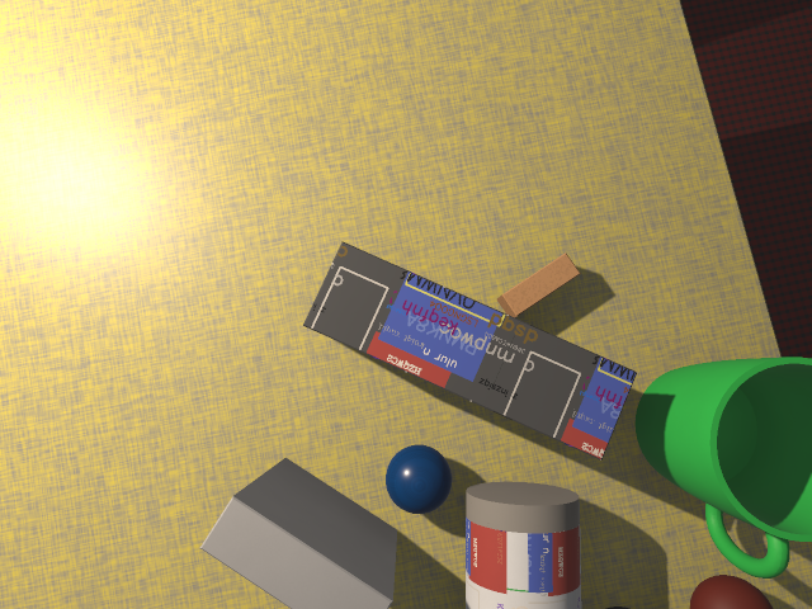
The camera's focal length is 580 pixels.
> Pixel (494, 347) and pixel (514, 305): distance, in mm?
64
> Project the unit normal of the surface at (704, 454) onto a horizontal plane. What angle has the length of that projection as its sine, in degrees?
89
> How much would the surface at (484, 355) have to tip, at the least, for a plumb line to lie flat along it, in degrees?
90
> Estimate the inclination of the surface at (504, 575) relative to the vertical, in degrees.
62
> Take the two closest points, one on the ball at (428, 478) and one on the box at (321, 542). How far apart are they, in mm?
18
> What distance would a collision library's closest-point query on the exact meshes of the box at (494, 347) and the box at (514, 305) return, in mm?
9
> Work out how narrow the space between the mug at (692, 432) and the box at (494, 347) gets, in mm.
32
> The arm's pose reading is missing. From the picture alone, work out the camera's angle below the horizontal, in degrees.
84
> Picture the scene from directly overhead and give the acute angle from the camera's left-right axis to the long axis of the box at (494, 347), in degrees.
24
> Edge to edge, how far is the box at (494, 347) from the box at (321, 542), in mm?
87
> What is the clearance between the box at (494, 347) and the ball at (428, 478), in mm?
38
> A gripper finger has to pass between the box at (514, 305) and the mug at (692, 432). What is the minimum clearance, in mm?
87
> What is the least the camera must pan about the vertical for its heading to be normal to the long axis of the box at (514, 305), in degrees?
33
